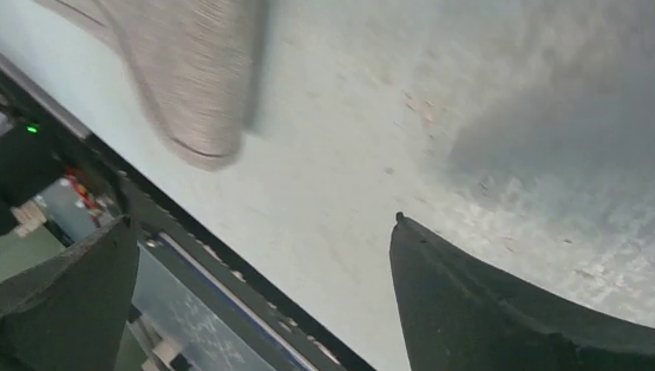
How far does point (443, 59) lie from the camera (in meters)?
0.127

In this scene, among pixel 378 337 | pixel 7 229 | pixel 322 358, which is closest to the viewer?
pixel 378 337

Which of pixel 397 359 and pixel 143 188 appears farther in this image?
pixel 143 188

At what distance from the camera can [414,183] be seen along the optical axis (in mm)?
165

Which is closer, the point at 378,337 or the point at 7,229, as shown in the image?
the point at 378,337

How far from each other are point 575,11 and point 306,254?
17.7 cm

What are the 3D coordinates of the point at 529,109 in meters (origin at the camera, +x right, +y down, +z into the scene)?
(0.045, -0.018, 0.121)

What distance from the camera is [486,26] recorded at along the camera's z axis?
0.114 meters

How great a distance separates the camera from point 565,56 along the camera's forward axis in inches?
4.25

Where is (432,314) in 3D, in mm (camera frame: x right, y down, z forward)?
(22, 28, 115)

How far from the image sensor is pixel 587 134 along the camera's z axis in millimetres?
116

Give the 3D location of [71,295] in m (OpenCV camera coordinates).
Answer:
(-0.049, 0.021, 0.093)

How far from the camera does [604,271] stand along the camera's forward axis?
139mm

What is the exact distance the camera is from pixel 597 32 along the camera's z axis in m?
0.101

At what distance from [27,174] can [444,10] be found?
405mm

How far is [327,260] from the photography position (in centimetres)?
24.1

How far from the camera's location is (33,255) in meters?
0.862

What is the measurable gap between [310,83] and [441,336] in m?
0.090

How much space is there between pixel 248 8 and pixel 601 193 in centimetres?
10.2

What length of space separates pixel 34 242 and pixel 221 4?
0.889 metres

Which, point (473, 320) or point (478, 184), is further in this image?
point (478, 184)

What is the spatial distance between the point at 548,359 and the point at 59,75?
35.8 centimetres

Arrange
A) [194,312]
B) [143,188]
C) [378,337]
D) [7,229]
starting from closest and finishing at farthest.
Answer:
[378,337] < [143,188] < [7,229] < [194,312]
